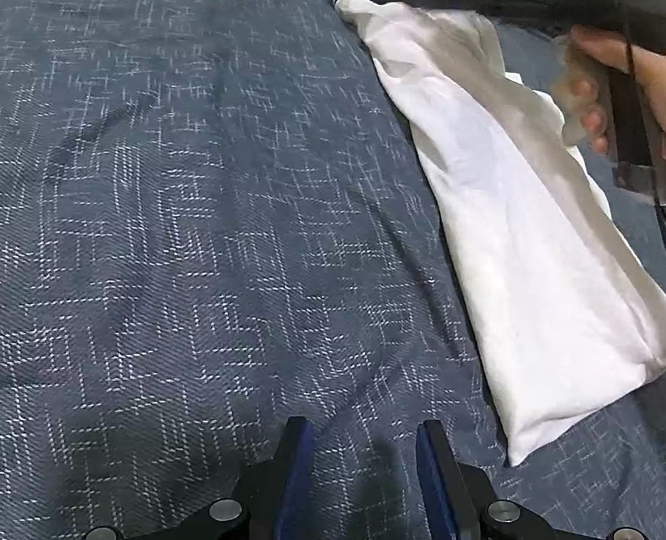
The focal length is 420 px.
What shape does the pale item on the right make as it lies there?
It makes a long, roughly rectangular strip that gets narrower toward the top.

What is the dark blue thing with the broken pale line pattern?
It is a patterned fabric cover spread over the surface.

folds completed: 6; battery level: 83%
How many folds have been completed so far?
6 folds have been completed.

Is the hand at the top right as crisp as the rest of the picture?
No, the hand looks somewhat blurry and ghosted.

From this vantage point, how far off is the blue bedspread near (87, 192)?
135 mm

